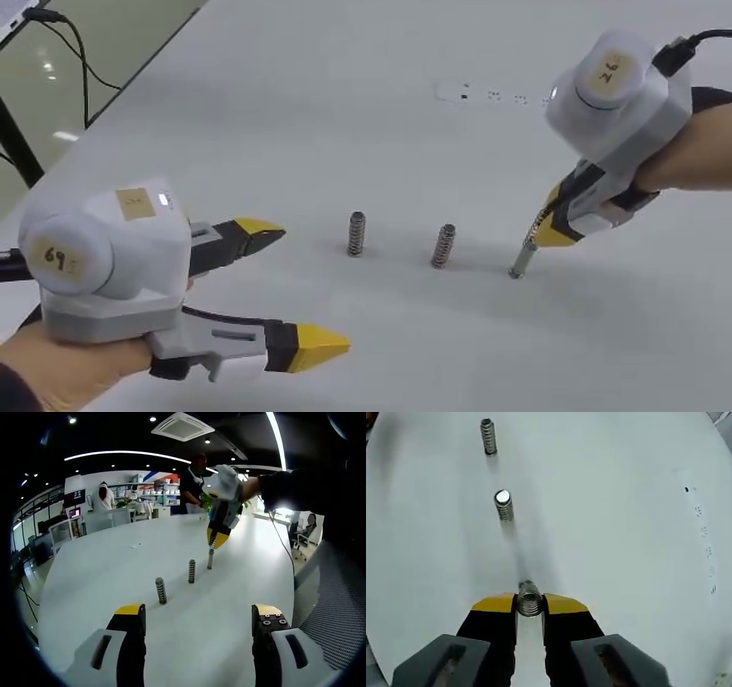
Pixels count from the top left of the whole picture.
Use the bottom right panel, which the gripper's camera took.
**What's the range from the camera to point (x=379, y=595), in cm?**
The depth is 14.5 centimetres.

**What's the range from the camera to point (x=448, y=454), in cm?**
The depth is 19.3 centimetres.

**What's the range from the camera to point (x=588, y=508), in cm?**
The depth is 21.5 centimetres.

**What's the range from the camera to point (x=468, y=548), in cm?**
The depth is 18.0 centimetres.

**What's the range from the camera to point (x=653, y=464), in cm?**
The depth is 26.0 centimetres.

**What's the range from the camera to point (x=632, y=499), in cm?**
The depth is 23.3 centimetres.

